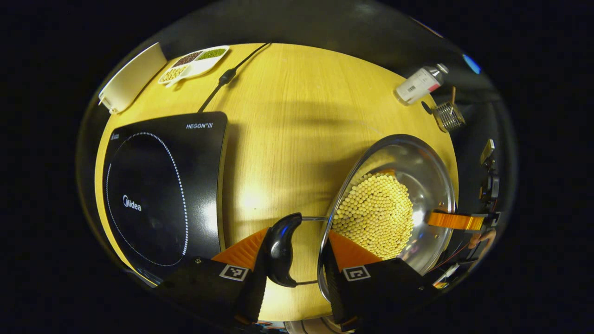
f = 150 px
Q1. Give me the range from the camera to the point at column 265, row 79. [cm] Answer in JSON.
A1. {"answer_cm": 20}

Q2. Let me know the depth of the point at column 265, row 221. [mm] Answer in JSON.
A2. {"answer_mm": 163}

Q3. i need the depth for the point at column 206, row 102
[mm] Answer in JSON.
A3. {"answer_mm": 158}

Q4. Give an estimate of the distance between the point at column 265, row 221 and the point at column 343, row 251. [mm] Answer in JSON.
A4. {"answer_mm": 102}

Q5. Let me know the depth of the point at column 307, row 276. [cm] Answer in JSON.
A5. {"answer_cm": 16}

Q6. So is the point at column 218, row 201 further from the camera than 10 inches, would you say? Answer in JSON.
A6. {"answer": false}

